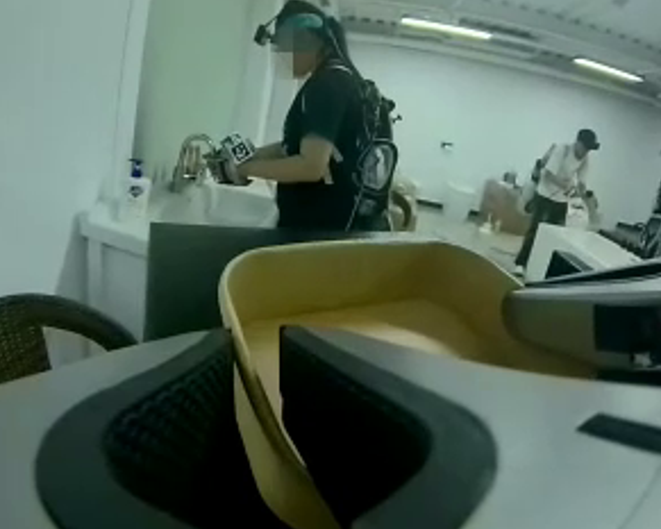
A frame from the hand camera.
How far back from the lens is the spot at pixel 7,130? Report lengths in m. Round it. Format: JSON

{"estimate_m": 0.5}

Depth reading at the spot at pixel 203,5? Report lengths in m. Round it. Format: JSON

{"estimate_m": 1.2}

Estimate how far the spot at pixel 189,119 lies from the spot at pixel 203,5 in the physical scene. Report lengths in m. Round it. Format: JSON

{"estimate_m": 0.6}

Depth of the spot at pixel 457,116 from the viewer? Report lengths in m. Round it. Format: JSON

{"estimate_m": 4.5}

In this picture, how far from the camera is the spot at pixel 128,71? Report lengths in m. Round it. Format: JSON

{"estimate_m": 0.8}

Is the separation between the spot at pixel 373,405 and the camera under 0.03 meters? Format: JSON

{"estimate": false}

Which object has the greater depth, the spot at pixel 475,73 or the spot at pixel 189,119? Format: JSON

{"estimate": "spot at pixel 475,73"}

